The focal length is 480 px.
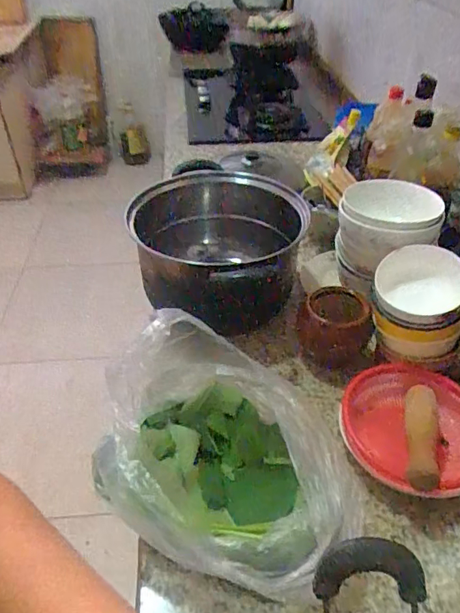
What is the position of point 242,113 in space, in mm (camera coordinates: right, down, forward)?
(52, -789, 1971)

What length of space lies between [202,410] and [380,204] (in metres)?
0.392

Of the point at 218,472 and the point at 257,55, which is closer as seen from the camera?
the point at 218,472

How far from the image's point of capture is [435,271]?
0.654 metres

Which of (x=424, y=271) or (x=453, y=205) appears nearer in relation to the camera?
(x=424, y=271)

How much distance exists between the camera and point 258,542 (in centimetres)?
47.0

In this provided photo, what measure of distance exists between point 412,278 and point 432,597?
380 millimetres

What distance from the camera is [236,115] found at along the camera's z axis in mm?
1963

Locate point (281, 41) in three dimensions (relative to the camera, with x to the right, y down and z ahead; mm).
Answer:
(162, -840, 1530)

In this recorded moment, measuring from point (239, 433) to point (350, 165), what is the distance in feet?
2.482

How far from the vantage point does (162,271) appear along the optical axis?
74.9 cm

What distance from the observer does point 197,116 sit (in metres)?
2.060

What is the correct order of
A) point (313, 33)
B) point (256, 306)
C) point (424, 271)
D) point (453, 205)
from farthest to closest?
point (313, 33) > point (453, 205) > point (256, 306) > point (424, 271)

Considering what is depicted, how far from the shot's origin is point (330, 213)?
93.1 cm

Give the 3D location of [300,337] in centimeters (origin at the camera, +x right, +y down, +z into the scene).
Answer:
(10.9, 4.8, 74.4)

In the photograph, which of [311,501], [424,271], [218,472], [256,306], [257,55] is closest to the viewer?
[311,501]

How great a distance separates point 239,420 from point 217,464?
0.224ft

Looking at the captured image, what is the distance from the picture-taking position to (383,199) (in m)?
0.717

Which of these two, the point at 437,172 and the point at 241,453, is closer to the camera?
the point at 241,453

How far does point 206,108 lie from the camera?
2.008 metres

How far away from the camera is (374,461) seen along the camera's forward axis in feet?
1.930

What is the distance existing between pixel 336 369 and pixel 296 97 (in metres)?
1.445

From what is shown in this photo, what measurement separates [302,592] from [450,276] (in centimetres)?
42.7
